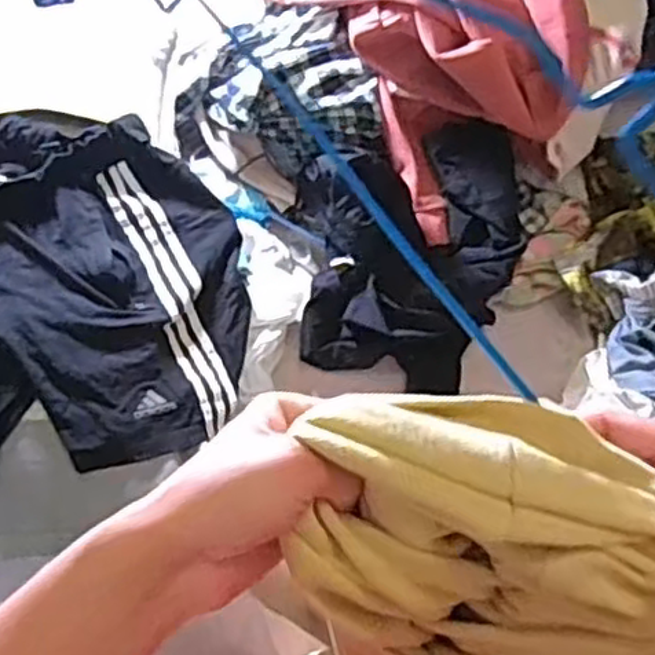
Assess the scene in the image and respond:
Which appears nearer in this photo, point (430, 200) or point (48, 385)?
point (48, 385)

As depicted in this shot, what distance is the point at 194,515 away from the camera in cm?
33.1

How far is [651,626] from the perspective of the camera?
0.345 meters

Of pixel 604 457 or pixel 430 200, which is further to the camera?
pixel 430 200

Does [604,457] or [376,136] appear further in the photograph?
[376,136]

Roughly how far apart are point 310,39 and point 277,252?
25.6 centimetres

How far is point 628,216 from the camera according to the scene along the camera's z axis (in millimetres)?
1016

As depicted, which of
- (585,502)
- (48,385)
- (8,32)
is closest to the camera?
(585,502)

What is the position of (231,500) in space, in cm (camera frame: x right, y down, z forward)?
(-3.7, 6.5, 33.5)

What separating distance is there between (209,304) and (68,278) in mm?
161

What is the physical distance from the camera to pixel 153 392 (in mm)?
880

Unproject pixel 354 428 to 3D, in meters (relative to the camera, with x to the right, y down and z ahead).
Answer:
(0.009, 0.038, 0.336)

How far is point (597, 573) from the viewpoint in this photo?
332 mm

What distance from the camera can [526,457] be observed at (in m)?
0.328

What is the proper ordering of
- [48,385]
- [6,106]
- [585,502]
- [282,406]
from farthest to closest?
[6,106], [48,385], [282,406], [585,502]

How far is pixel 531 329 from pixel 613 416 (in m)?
0.711

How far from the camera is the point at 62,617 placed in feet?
1.059

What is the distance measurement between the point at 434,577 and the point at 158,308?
0.630 m

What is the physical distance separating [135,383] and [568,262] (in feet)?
1.671

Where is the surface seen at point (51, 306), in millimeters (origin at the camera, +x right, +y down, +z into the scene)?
(-285, -22, 862)

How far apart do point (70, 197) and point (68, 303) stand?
12.5 centimetres

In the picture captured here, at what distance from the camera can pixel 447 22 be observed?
2.933 feet

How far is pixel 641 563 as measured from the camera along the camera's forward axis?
32.9 centimetres
